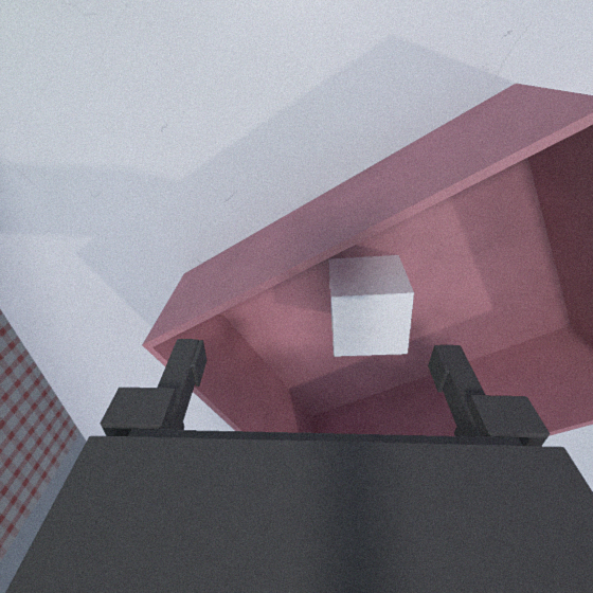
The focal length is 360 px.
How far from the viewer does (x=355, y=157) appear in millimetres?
206

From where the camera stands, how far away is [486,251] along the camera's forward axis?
232 millimetres

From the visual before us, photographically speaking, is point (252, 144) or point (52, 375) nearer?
point (252, 144)

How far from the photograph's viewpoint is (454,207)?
21.7cm

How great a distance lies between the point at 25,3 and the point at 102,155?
0.233 ft

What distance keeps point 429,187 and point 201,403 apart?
0.273m

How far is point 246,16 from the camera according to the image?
0.567 ft

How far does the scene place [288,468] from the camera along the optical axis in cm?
10.6

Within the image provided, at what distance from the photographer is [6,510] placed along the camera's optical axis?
52.4 cm

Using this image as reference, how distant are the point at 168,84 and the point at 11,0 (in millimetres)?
78

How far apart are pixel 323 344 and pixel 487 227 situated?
139mm

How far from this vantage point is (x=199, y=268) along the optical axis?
24.3 centimetres

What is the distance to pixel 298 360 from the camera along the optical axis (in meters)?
0.293

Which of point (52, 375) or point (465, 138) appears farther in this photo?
point (52, 375)

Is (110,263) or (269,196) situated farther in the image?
(110,263)

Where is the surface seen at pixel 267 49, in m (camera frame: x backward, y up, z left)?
(-0.180, 0.122, 0.014)

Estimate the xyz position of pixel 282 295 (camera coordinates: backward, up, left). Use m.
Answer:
(-0.258, 0.000, 0.010)
